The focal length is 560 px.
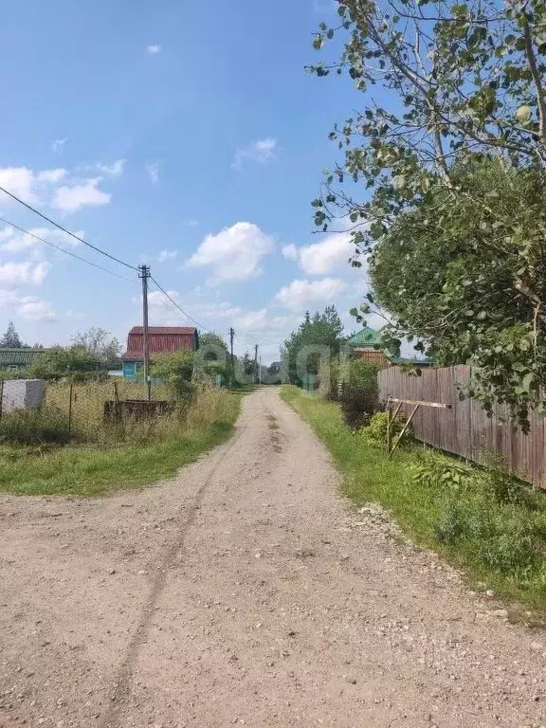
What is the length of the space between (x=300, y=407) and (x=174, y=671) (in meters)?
25.5

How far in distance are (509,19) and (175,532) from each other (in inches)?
216

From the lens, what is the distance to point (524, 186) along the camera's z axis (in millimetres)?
4133

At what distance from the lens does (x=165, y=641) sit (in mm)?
3623

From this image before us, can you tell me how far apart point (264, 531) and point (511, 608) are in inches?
114

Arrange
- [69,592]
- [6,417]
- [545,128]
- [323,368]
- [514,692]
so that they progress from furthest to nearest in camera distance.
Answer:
[323,368], [6,417], [69,592], [545,128], [514,692]

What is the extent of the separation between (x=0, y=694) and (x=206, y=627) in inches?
51.8

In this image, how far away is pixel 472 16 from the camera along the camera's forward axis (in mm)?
3799

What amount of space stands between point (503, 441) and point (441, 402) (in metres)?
2.96

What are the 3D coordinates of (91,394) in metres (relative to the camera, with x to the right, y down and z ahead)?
(-5.35, 0.91, 16.47)

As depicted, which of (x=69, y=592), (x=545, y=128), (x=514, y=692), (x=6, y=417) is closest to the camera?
(x=514, y=692)

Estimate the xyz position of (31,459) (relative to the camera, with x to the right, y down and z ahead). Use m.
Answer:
(-4.51, 1.78, 10.45)

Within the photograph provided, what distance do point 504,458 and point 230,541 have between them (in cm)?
460

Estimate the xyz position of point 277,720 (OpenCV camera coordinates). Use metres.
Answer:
(0.02, 1.78, 2.79)

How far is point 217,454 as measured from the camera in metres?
12.8

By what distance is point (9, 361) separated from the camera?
66.0 metres

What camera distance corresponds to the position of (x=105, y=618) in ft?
13.0

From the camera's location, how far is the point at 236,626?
12.7ft

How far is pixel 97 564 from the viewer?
5.16 m

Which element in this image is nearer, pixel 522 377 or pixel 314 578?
pixel 522 377

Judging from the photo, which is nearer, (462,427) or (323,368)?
(462,427)

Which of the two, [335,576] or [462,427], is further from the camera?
[462,427]

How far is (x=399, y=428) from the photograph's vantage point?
13438mm
